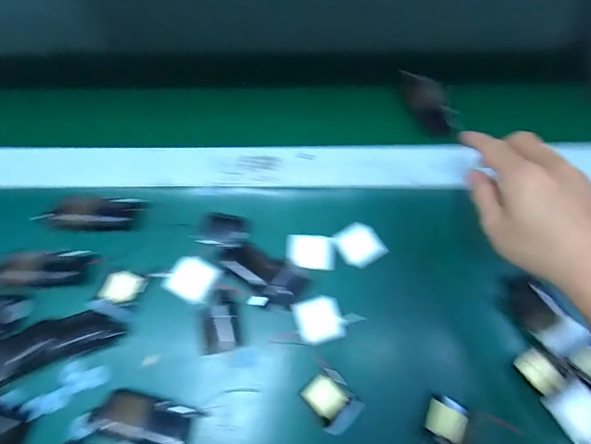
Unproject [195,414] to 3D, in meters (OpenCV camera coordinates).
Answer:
(-0.092, 0.177, 0.327)

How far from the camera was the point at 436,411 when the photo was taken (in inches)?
12.20

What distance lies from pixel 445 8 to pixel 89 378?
1.150m

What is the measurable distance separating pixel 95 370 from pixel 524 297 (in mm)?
409

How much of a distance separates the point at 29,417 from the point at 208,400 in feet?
0.526

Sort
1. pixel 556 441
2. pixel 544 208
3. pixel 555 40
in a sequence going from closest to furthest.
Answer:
pixel 544 208 → pixel 556 441 → pixel 555 40

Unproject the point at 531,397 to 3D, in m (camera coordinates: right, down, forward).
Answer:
(0.212, 0.157, 0.318)

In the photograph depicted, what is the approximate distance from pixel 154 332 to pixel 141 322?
0.056 feet

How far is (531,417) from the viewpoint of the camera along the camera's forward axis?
1.032 feet

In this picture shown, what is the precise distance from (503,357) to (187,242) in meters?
0.324

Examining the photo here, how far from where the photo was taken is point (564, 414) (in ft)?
1.006

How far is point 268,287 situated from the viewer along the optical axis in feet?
1.095

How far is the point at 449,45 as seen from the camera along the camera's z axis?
40.14 inches

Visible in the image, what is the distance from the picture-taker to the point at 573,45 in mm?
870

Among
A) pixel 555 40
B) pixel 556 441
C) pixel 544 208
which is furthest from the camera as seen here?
pixel 555 40

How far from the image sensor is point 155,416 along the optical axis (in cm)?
30.8

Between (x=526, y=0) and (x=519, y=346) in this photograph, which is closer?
(x=519, y=346)

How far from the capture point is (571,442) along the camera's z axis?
0.987ft

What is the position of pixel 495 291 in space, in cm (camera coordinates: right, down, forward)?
(19.4, 6.7, 34.4)

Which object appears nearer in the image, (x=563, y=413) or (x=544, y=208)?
(x=544, y=208)

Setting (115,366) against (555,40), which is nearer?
(115,366)

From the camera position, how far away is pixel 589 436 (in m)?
0.295

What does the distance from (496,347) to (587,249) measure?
147 mm
